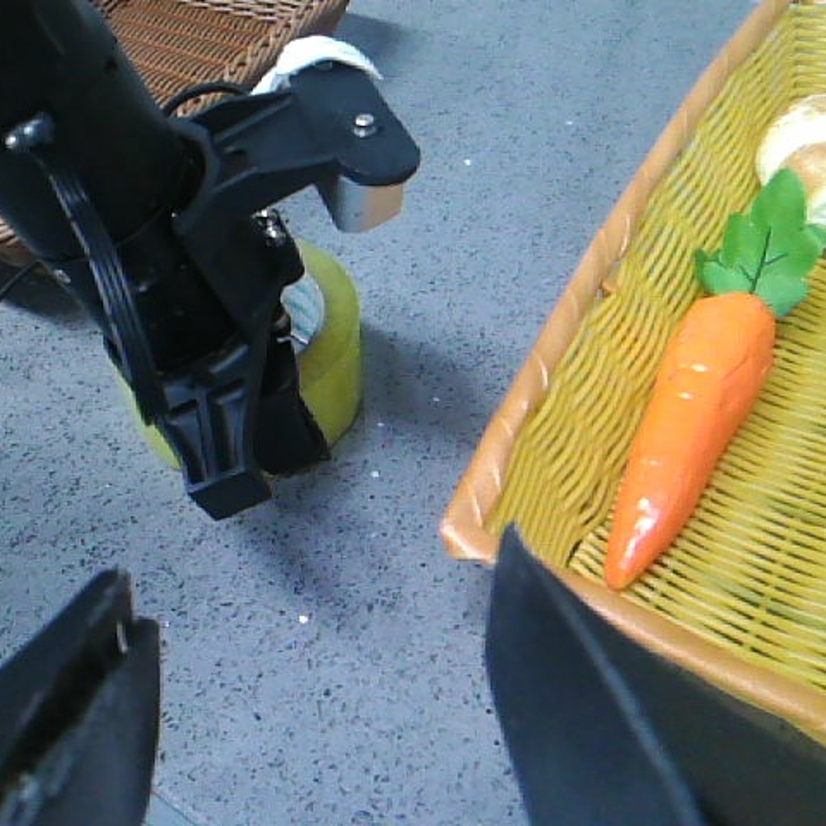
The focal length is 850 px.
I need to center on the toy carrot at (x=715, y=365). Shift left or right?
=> Right
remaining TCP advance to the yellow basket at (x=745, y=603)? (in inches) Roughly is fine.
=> 6 inches
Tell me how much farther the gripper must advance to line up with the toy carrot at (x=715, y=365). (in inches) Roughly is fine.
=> 9 inches
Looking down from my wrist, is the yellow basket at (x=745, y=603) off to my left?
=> No
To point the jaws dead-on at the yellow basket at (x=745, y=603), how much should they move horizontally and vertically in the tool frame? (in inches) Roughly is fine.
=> Right 6 inches and down 4 inches
